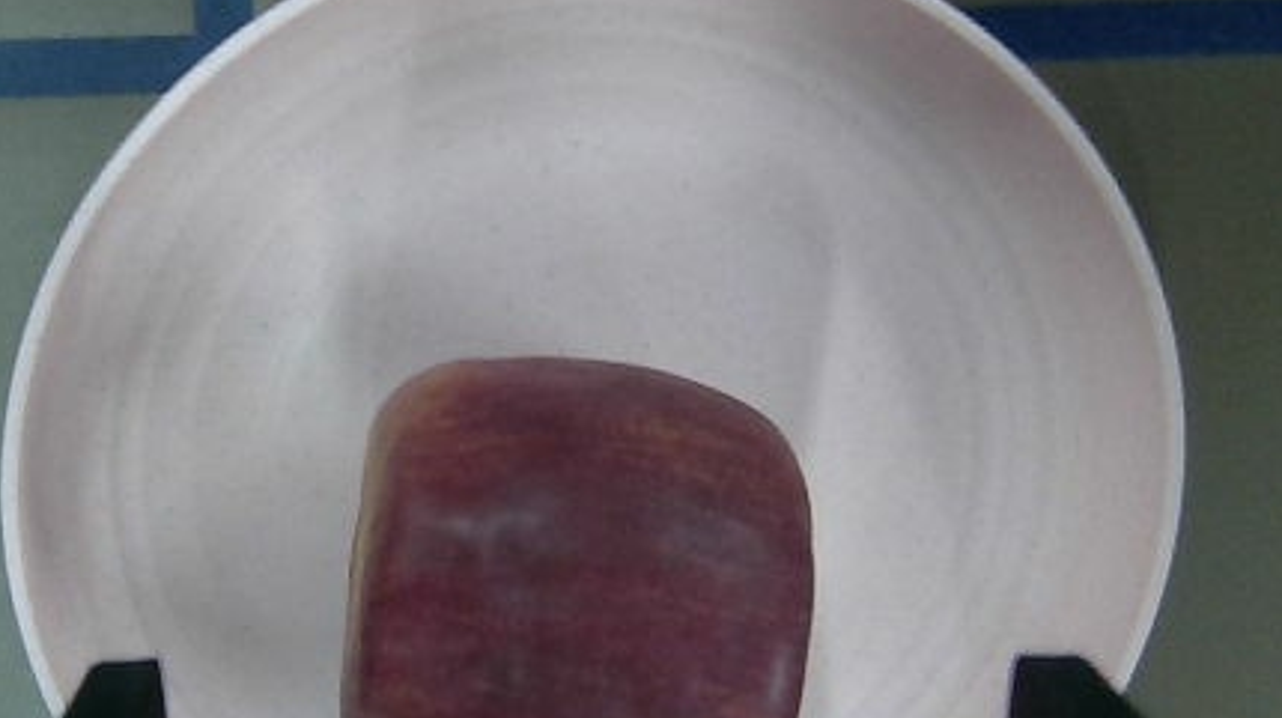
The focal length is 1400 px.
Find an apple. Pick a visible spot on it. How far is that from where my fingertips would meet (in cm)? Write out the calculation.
Where the fingertips would meet: at (583, 696), depth ≈ 15.9 cm
Apple: at (582, 600), depth ≈ 18.1 cm
Forward = object depth - fingertip depth = 18.1 - 15.9 = 2.2 cm
Right of the fingertips ≈ 0.1 cm
Down from the fingertips ≈ -0.7 cm
Distance = √(forward² + right² + down²) = √(2.2² + 0.1² + (-0.7)²) = 2.3 cm
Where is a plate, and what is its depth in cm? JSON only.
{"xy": [687, 141], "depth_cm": 23.6}
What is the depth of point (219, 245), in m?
0.233
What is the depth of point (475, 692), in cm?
18.2
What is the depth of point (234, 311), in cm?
23.8
